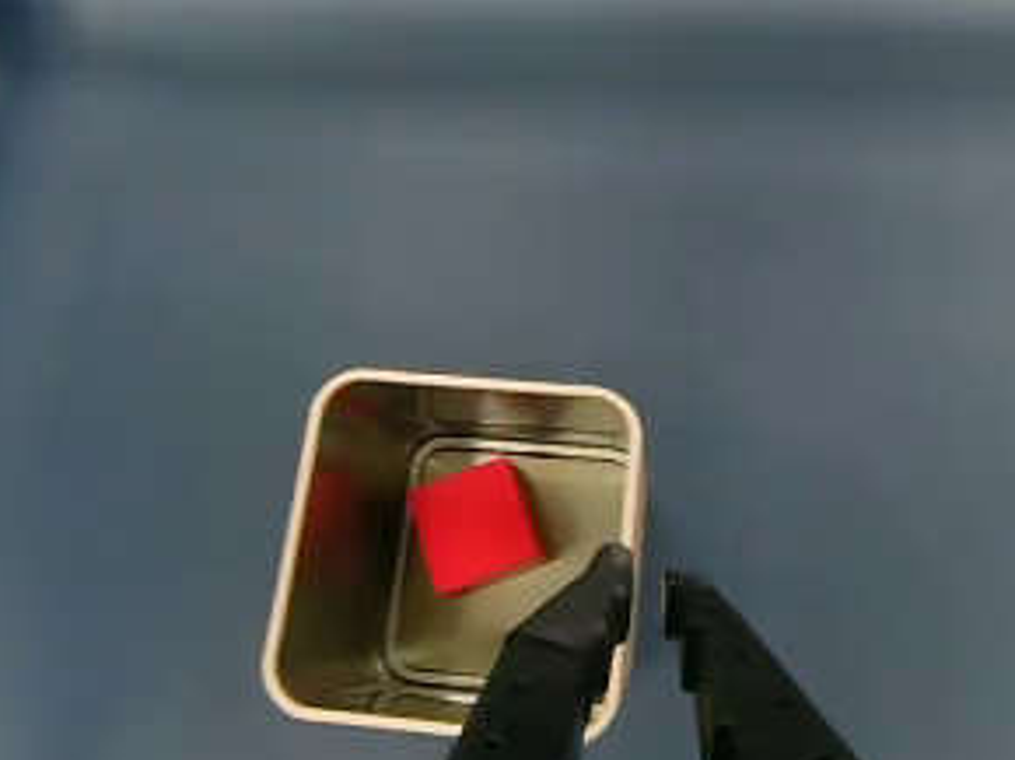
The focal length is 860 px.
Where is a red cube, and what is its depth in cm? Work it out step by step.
Position in the image: (474, 523)
Edges: (422, 545), (535, 507)
Apparent size = √((535 - 422)² + (545 - 507)²) = 119 px
Physical size ≈ 3.5 cm
Depth = focal length × physical size / apparent size = 860 × 3.5 / 119 = 25.3 cm
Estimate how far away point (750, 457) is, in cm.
28.4
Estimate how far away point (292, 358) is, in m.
0.29
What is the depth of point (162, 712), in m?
0.26
